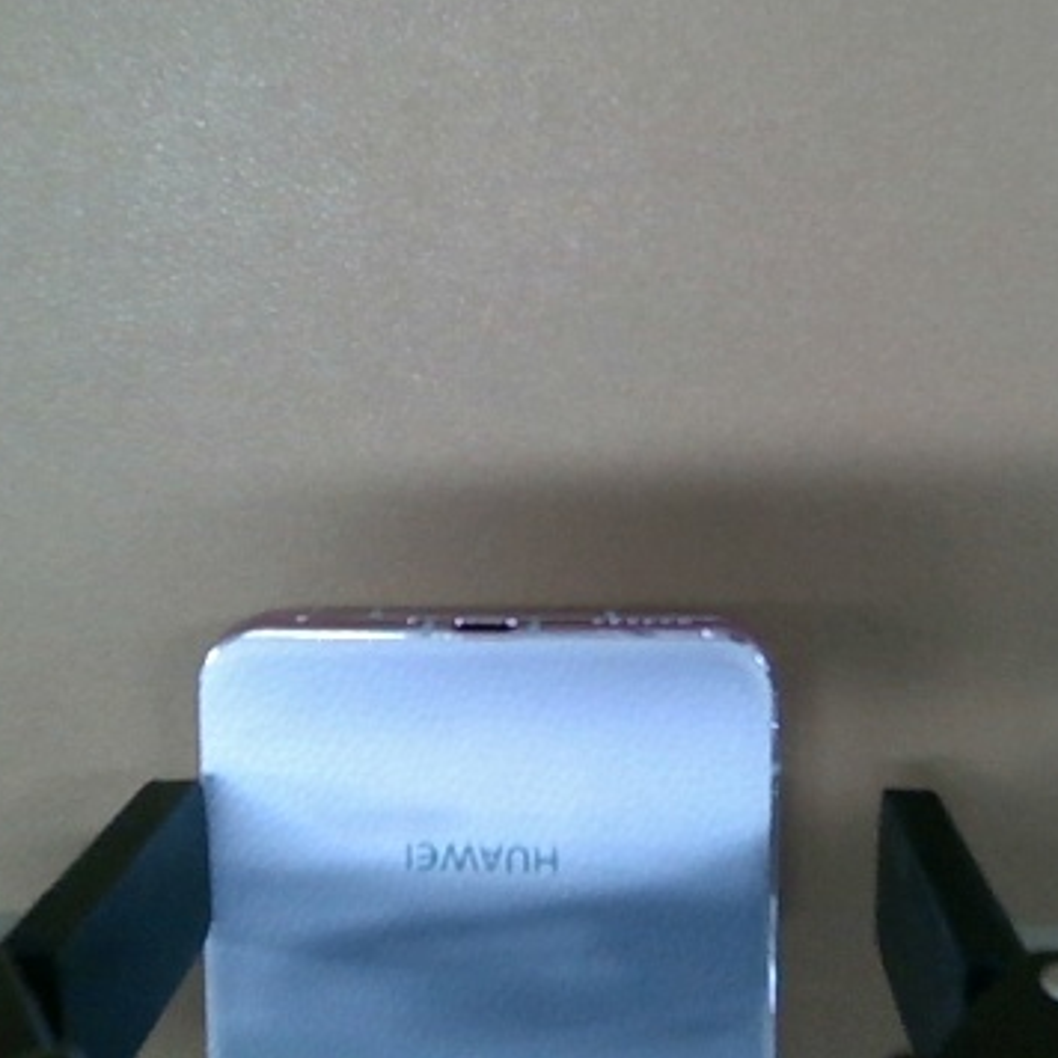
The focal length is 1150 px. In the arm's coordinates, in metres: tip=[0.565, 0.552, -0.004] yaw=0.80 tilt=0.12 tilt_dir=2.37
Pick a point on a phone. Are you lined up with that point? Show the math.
Phone: at (491, 824)
Spot straight below the gripper: (552, 818)
Offset right in the picture ≈ -0.007 m
Offset up in the picture ≈ 0.006 m
Picture right, in the arm's axes = (cos(yaw), sin(yaw)) = (cos(0.80), sin(0.80)) = (0.697, 0.717)
Picture up, in the arm's axes = (-sin(yaw), cos(yaw)) = (-0.717, 0.697)
Move = offset right × picture right + offset up × picture up = -0.007 × (0.697, 0.717) + 0.006 × (-0.717, 0.697) = (-0.009, -0.001) m
Target = tip + move = (0.565, 0.552) + (-0.009, -0.001) = (0.556, 0.551) m
Distance to move = √((-0.009)² + (-0.001)²) = 0.009 m
Lined up (within 0.02 m)? 0.009 < 0.02, so yes
